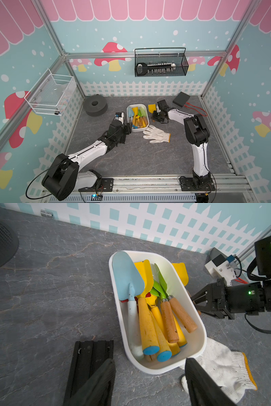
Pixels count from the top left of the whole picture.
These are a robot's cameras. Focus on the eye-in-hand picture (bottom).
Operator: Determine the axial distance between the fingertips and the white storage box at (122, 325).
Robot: 0.077m
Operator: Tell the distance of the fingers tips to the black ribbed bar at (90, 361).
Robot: 0.125m
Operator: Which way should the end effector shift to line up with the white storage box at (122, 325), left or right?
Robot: left
